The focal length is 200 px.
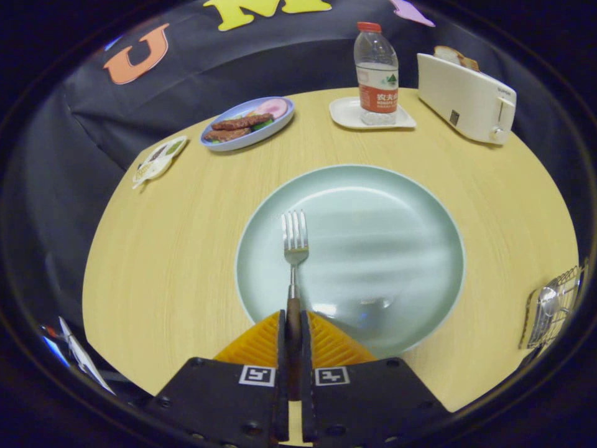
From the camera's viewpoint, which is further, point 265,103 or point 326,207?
point 265,103

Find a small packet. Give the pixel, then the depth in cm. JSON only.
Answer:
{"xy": [158, 160], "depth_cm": 38.0}

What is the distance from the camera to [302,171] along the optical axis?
26.2 centimetres

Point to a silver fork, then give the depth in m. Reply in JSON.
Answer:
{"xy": [295, 240], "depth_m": 0.200}

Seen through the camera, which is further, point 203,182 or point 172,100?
point 172,100

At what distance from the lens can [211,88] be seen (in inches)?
17.85

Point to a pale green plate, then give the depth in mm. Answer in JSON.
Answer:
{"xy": [391, 205], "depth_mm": 197}

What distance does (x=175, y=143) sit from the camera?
1.341ft

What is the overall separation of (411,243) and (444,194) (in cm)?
9.9

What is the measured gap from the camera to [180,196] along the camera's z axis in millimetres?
302

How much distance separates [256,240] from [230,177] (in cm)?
15.5

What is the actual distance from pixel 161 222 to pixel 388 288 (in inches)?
13.40

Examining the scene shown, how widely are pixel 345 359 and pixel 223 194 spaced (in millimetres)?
270

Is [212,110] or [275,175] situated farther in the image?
[212,110]

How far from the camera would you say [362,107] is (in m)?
0.262

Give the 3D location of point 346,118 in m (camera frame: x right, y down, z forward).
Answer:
(0.086, -0.218, 0.306)

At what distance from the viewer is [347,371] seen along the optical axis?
0.192 ft

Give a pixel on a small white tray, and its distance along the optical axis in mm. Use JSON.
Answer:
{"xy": [344, 112], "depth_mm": 319}

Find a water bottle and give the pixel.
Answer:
[376,75]

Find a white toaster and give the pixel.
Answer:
[466,99]

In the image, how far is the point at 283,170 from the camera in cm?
27.2

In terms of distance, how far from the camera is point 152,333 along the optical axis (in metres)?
0.171

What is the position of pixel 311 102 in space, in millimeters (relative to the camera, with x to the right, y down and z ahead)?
(30, -325, 382)
